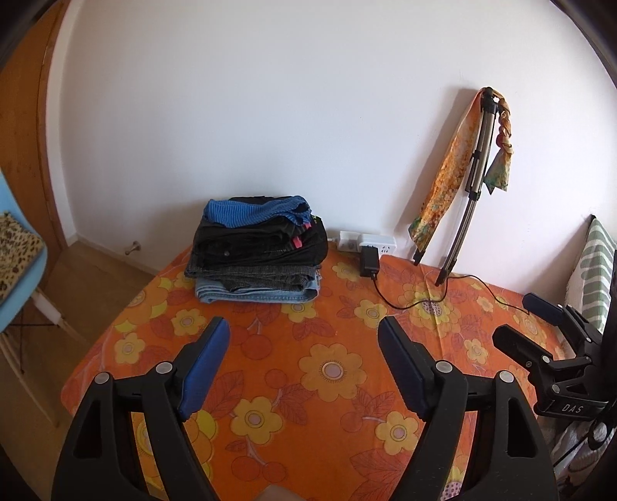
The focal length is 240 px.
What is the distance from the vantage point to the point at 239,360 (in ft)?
1.084

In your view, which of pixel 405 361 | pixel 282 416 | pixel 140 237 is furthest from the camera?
pixel 140 237

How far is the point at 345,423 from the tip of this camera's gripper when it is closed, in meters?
0.238

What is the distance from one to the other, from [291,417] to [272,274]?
24.1 centimetres

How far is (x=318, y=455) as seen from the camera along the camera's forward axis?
219 millimetres

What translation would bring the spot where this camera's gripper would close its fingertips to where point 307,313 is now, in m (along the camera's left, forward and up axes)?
(-0.006, 0.298, -0.071)

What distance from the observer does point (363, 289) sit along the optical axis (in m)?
0.503

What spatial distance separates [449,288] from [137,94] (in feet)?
3.693

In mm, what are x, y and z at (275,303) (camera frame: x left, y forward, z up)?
(54, 439, -89)

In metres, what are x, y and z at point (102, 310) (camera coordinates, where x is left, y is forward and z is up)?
(0.815, 0.685, -0.219)

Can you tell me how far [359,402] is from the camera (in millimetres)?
289

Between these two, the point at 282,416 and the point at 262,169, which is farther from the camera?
the point at 262,169

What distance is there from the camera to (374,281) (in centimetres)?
50.5

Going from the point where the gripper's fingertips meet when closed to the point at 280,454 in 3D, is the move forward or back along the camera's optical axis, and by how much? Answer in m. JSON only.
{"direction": "forward", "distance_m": 0.086}

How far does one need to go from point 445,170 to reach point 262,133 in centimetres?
44.8

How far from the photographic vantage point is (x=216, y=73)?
1.485 ft

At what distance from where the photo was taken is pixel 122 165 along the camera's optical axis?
657 mm

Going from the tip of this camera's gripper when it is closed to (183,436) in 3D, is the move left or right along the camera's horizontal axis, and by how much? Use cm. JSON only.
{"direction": "left", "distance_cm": 3.2}

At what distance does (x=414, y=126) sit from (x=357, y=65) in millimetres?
193

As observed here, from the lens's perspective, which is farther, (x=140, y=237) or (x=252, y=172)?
(x=140, y=237)

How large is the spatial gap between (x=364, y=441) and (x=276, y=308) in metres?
0.278

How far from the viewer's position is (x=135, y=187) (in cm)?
69.9

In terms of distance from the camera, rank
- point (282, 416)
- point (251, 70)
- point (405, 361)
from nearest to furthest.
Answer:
point (405, 361) → point (282, 416) → point (251, 70)

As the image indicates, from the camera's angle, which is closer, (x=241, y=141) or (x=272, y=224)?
(x=272, y=224)

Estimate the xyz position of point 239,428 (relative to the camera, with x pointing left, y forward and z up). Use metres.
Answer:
(0.083, 0.239, -0.222)

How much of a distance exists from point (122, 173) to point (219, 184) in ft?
1.565

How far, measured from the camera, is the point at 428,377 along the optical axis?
0.218ft
